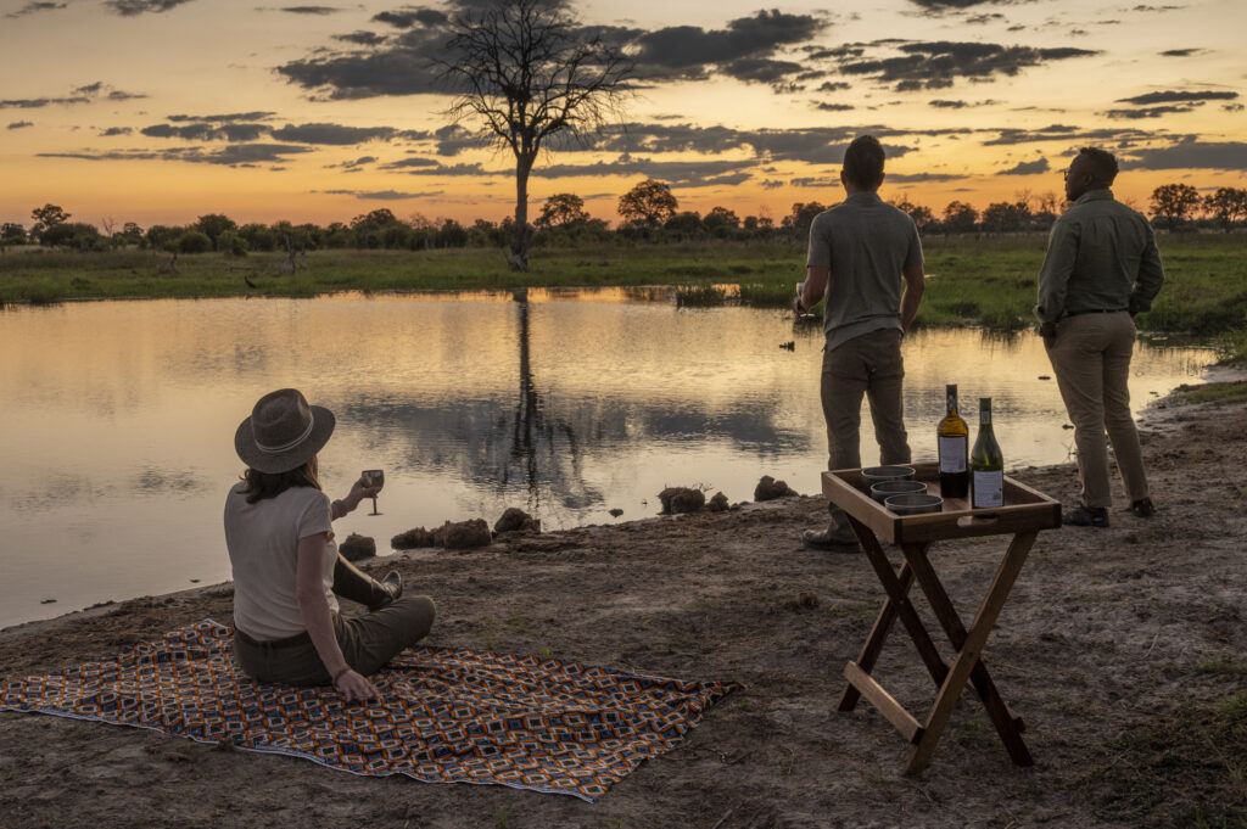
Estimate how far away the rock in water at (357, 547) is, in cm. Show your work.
Opposite edges: (339, 547), (376, 547)
Physical span ≈ 23.3 cm
Apparent span = 376 − 339 = 37 px
Focal length ≈ 1120 px
Distance from the camera = focal length × physical span / apparent span = 1120 × 23.3 / 37 = 705.3 cm
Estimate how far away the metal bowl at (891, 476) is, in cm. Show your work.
Opposite edges: (861, 477), (914, 470)
Physical span ≈ 19.5 cm
Apparent span = √((914 − 861)² + (477 − 470)²) = 53 px
Distance from the camera = focal length × physical span / apparent span = 1120 × 19.5 / 53 = 412.1 cm
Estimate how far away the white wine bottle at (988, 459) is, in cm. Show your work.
Opposite edges: (987, 397), (986, 508)
Physical span ≈ 36.9 cm
Apparent span = √((987 − 986)² + (508 − 397)²) = 111 px
Distance from the camera = focal length × physical span / apparent span = 1120 × 36.9 / 111 = 372.3 cm
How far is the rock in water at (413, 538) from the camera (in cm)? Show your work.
Opposite edges: (390, 540), (435, 536)
Physical span ≈ 29.4 cm
Apparent span = √((435 − 390)² + (540 − 536)²) = 45 px
Distance from the camera = focal length × physical span / apparent span = 1120 × 29.4 / 45 = 731.7 cm
